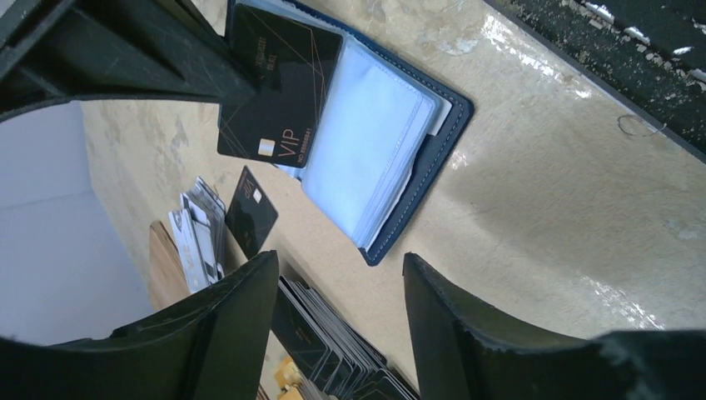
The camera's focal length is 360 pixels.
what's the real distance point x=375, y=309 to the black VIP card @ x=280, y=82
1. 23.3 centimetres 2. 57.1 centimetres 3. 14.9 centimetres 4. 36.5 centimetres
3. 14.9 centimetres
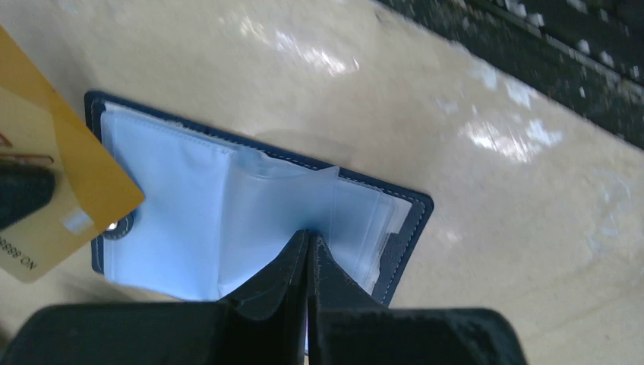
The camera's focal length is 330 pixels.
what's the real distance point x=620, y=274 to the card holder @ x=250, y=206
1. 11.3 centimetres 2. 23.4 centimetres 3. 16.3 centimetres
3. 16.3 centimetres
